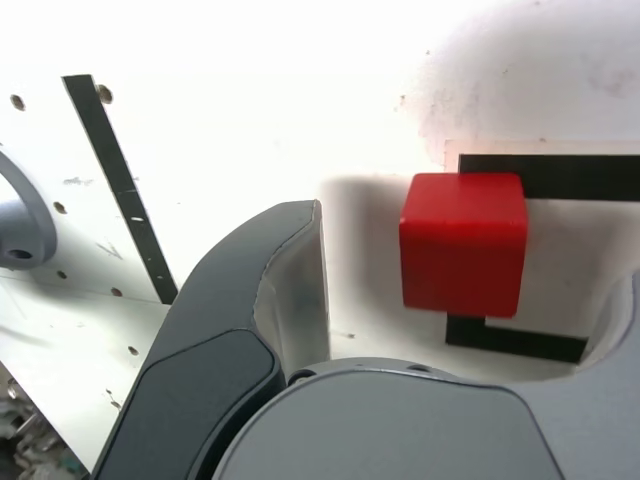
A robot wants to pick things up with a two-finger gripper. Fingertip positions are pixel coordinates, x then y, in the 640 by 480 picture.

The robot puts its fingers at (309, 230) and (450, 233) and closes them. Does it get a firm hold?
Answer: No

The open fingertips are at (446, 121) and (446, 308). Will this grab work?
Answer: Yes

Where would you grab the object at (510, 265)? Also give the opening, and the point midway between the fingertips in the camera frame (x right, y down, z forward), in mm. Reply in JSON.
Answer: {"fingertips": [[383, 226], [549, 230]], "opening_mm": 61, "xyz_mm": [57, -5, 153]}

